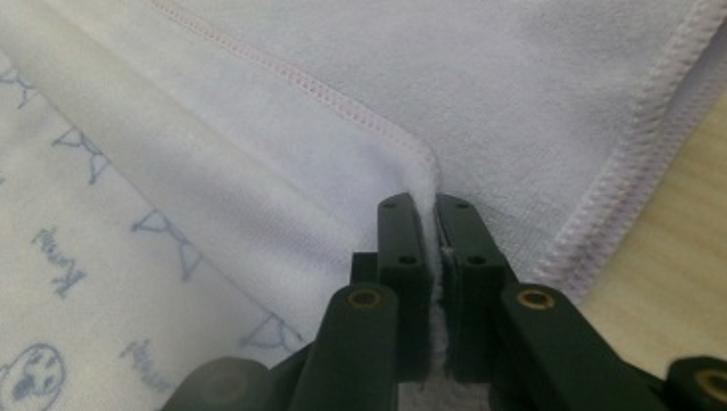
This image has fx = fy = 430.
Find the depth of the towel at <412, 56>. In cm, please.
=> 13.7
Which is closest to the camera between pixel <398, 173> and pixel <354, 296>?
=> pixel <354, 296>
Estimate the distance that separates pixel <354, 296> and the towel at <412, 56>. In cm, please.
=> 9.3
